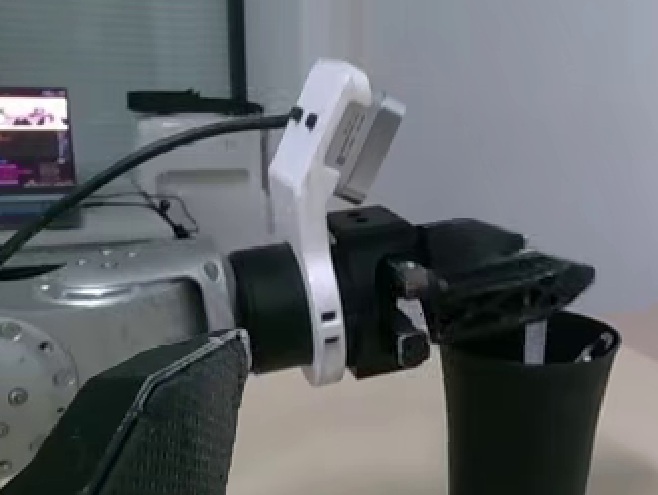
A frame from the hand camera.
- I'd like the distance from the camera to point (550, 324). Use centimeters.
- approx. 35.3 centimeters
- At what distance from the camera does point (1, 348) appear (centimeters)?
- approx. 24.8 centimeters
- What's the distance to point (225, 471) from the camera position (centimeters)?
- approx. 9.4 centimeters
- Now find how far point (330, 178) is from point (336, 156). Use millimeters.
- approx. 8 millimeters
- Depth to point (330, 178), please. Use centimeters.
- approx. 29.9 centimeters
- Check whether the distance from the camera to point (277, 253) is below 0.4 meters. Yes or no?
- yes
